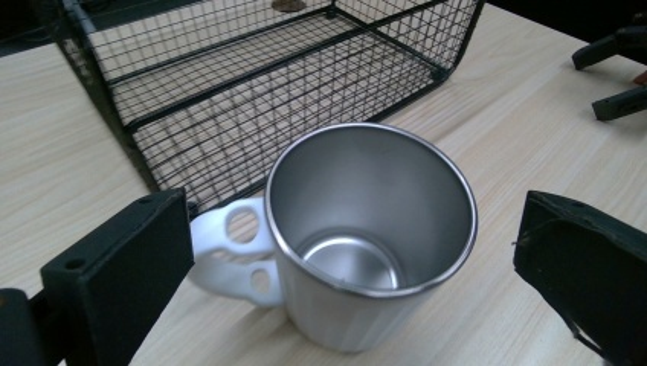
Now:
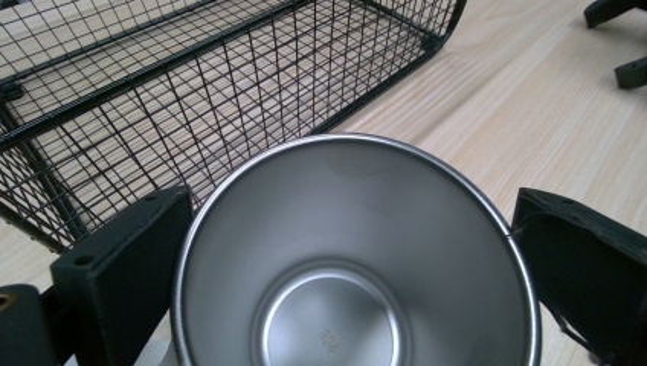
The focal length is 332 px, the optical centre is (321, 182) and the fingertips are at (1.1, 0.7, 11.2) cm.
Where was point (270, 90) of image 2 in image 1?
[312, 100]
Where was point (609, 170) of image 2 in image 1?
[580, 183]
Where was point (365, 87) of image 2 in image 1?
[382, 105]
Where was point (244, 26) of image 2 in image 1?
[300, 52]
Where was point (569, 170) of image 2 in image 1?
[547, 180]
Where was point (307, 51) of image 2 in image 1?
[338, 74]
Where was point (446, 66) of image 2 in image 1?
[450, 93]
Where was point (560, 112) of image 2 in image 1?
[544, 135]
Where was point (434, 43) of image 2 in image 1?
[441, 74]
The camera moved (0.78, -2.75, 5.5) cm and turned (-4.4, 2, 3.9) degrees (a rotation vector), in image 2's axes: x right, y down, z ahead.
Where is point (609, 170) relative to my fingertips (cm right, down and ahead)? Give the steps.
In image 1: (580, 183)
Lens distortion: small
Without the rotation = (580, 183) rotated by (4.4, -2, -3.9) degrees = (562, 141)
Disparity in x = 562 - 609 = -47 px
Pixels from centre = 562 - 321 = 241 px
Depth = (focal length * move right - pixels from centre * move ahead) / disparity = (332 * 0.78 - 241 * 5.5) / (-47) = (258.96 - 1325.5) / (-47) = -1066.54 / (-47) = 22.7 cm
Right of the camera ~ 19.9 cm
Down from the camera ~ -0.9 cm
Offset = (right, down, depth) - fingertips = (19.9, -0.9, 22.7) - (1.1, 0.7, 11.2) = (18.8, -1.6, 11.5) cm
Would the fingertips close on that exact spot? no
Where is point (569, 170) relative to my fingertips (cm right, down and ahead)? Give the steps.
In image 1: (547, 180)
Lens distortion: small
Without the rotation = (547, 180) rotated by (4.4, -2, -3.9) degrees = (530, 140)
Disparity in x = 530 - 569 = -39 px
Pixels from centre = 530 - 321 = 209 px
Depth = (focal length * move right - pixels from centre * move ahead) / disparity = (332 * 0.78 - 209 * 5.5) / (-39) = (258.96 - 1149.5) / (-39) = -890.54 / (-39) = 22.8 cm
Right of the camera ~ 17.3 cm
Down from the camera ~ -0.9 cm
Offset = (right, down, depth) - fingertips = (17.3, -0.9, 22.8) - (1.1, 0.7, 11.2) = (16.2, -1.6, 11.6) cm
Would the fingertips close on that exact spot? no
